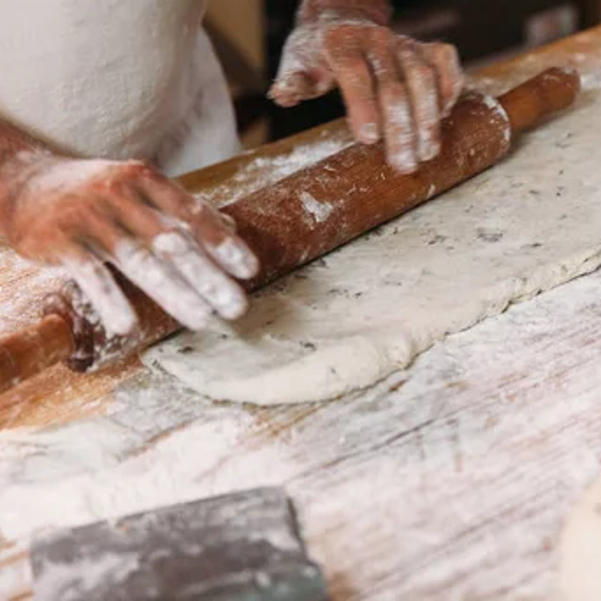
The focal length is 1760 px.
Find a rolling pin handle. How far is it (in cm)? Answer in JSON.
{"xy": [540, 97], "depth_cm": 144.1}
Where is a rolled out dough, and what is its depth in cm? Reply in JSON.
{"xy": [582, 194], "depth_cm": 136.8}
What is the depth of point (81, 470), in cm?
114.2
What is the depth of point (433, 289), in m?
1.266
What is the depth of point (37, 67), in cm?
136.3
